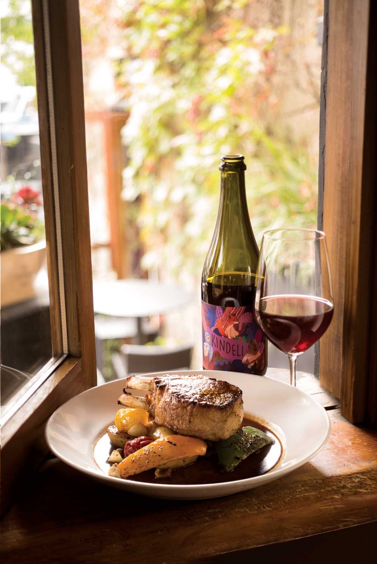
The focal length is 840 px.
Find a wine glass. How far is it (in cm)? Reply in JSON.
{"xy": [293, 290], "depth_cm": 97.2}
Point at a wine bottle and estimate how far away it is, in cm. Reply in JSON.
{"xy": [232, 283], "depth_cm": 110.8}
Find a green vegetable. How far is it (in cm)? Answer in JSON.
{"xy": [240, 446], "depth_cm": 86.9}
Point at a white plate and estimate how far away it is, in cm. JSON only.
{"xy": [257, 401], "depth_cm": 96.9}
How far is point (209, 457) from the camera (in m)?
0.871
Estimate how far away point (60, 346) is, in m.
0.984
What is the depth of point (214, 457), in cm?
87.0
